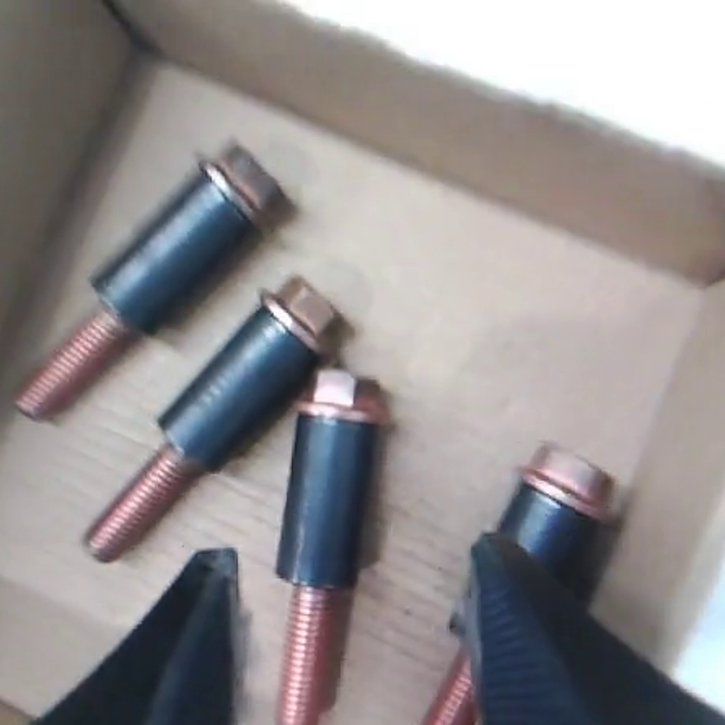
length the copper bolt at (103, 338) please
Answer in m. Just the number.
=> 0.028
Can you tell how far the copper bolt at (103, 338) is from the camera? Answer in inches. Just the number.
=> 6.4
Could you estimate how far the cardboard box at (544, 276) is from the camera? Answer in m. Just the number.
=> 0.163
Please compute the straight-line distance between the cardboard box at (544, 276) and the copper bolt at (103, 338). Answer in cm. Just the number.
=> 9.0
